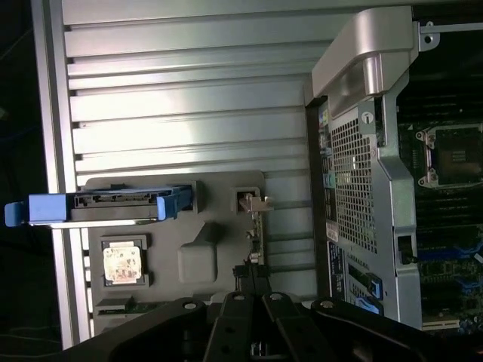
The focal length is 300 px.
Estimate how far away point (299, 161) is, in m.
0.369
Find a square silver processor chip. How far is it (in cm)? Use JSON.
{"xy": [123, 263], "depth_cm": 34.7}
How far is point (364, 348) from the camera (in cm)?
9.1
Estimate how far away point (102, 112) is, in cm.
36.6
